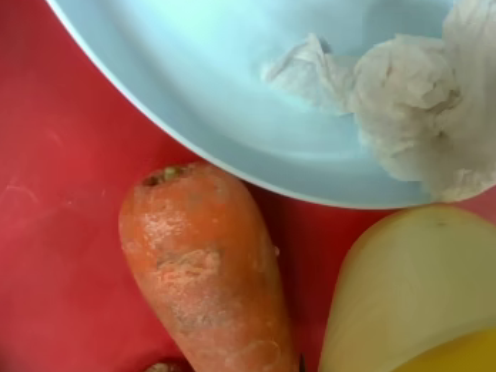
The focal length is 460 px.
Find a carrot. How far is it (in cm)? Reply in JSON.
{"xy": [194, 237], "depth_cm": 10.4}
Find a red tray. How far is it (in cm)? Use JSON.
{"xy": [10, 329], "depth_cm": 13.1}
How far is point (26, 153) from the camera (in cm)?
11.9
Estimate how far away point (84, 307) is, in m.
0.14
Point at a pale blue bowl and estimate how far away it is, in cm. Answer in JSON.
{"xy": [181, 34], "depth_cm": 11.9}
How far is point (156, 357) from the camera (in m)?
0.15
